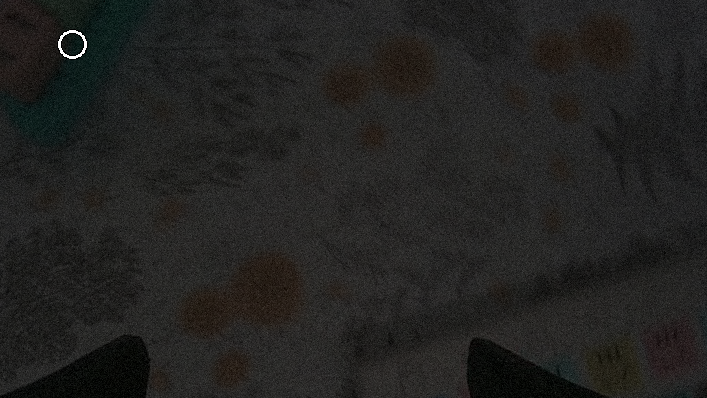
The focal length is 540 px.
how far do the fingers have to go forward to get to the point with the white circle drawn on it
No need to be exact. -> ~21 cm
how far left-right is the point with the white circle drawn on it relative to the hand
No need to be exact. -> Left: 13 cm
